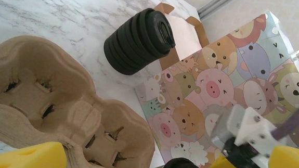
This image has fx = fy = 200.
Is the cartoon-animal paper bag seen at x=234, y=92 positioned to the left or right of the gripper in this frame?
right

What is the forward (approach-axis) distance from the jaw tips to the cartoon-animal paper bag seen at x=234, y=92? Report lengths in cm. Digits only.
18.8

